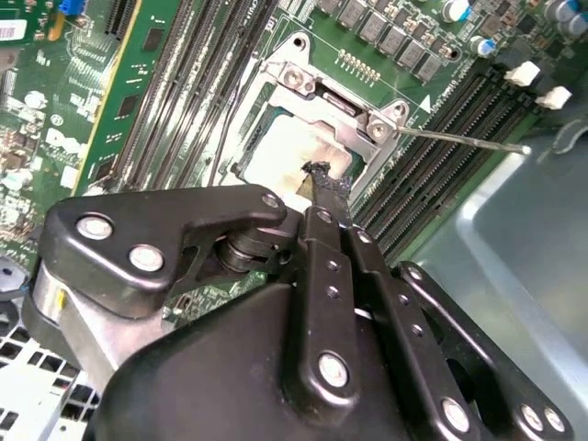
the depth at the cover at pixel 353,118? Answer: 6.7 inches
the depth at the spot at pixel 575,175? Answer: 6.0 inches
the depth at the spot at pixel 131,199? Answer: 3.3 inches
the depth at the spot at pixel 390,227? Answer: 8.1 inches
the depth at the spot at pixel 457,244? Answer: 7.6 inches
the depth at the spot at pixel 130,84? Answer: 5.7 inches
